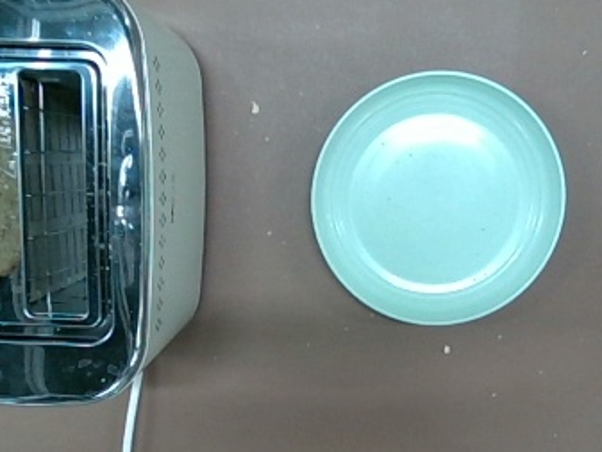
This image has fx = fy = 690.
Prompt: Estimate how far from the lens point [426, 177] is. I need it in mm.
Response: Somewhere near 557mm.

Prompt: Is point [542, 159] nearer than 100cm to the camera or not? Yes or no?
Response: yes

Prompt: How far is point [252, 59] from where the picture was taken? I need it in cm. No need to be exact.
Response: Approximately 56cm.

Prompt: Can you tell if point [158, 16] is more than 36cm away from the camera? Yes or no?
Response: yes

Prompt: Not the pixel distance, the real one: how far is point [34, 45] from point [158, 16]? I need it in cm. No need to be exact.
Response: I get 19cm.

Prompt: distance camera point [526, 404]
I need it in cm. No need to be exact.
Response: Close to 58cm.

